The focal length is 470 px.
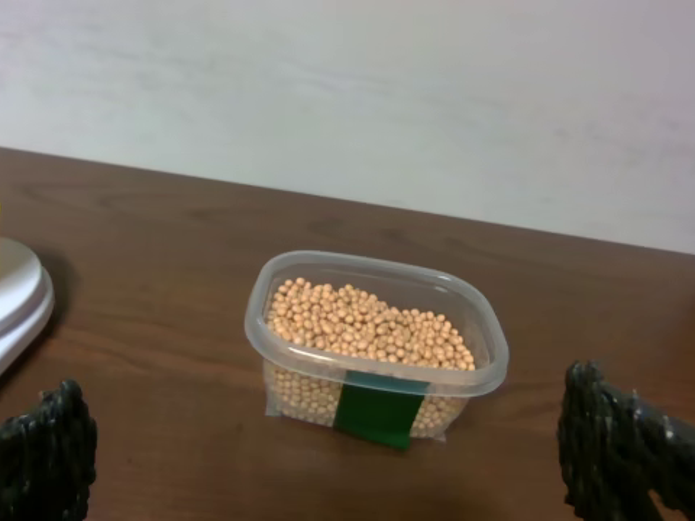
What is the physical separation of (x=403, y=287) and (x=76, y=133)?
48.2cm

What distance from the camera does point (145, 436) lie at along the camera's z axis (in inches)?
10.67

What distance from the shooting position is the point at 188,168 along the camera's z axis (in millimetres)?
602

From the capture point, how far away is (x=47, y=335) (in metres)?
0.324

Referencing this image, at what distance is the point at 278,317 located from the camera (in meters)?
0.295

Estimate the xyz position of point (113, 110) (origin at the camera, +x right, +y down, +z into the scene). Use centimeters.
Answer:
(-29.0, -18.6, 56.1)

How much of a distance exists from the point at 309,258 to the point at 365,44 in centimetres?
31.8

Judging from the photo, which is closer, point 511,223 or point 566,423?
point 566,423

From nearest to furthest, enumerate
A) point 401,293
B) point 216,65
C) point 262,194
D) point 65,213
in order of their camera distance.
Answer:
point 401,293
point 65,213
point 216,65
point 262,194

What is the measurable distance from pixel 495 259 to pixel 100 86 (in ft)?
1.698

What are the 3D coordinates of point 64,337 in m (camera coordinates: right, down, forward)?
(-0.205, 0.056, 0.326)

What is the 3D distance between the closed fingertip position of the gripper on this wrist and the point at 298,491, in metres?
0.191

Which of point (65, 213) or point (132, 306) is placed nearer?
point (132, 306)

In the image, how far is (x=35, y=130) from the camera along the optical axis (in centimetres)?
57.0

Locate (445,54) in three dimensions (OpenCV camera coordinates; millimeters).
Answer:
(111, -236, 544)

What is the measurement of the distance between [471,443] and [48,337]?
302 mm

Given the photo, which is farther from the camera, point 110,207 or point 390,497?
point 110,207

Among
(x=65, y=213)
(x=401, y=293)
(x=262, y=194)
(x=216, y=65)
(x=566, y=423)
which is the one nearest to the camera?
(x=566, y=423)

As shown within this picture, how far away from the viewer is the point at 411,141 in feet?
1.945

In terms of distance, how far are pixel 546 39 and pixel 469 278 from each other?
11.22 inches

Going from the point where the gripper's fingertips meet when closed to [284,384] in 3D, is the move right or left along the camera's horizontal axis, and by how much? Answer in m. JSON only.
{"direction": "left", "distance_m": 0.031}

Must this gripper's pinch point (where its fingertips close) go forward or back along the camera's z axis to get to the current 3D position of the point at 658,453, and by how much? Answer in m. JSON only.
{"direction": "back", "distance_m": 0.024}

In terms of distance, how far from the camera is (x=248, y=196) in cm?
58.2

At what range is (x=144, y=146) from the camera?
585 mm

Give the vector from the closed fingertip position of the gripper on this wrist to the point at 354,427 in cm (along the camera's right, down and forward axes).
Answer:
(1.0, 6.9, 19.7)

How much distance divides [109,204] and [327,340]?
1.141 ft

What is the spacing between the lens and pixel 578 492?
88mm
